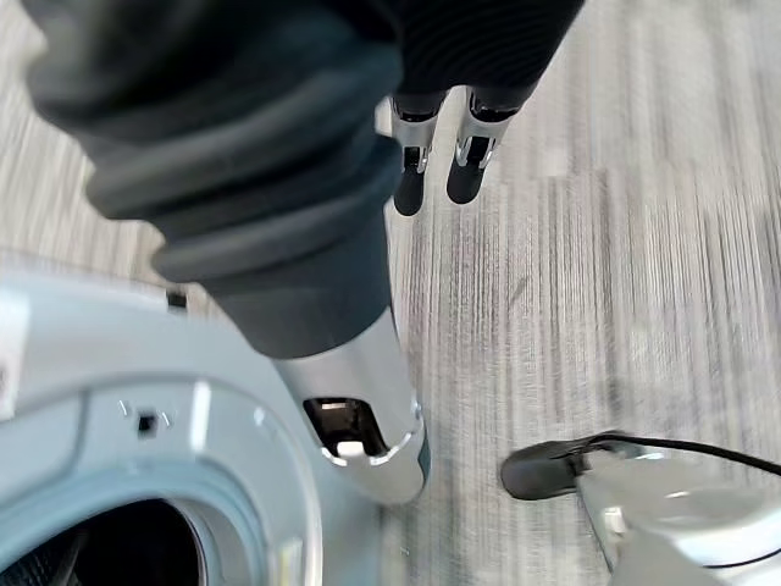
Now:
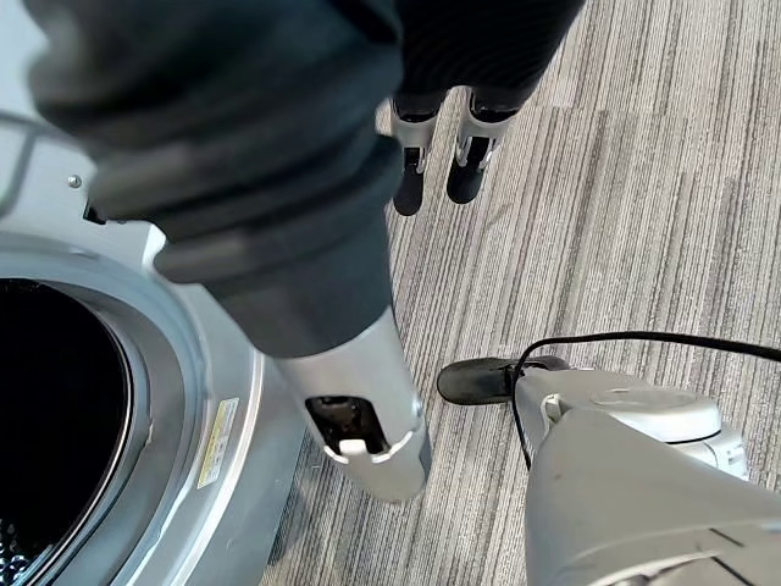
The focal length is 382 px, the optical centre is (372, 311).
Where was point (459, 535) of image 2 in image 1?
out of view
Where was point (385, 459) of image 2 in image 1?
on the gripper
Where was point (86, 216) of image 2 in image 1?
[139, 435]
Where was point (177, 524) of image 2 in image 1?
out of view
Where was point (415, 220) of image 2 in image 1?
[439, 307]
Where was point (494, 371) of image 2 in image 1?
[557, 460]
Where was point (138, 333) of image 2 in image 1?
[195, 512]
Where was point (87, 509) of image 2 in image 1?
out of view
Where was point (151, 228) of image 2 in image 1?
[194, 423]
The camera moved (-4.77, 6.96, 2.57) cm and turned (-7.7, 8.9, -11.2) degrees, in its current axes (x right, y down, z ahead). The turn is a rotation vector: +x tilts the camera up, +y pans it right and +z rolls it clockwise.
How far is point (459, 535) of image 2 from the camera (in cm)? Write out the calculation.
Match in image 1: out of view, so can't triangulate
Depth by eye ≈ 53.1 cm
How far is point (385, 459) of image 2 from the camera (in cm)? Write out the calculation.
Match in image 1: it moves with the camera, so can't triangulate
Depth by eye ≈ 8.8 cm
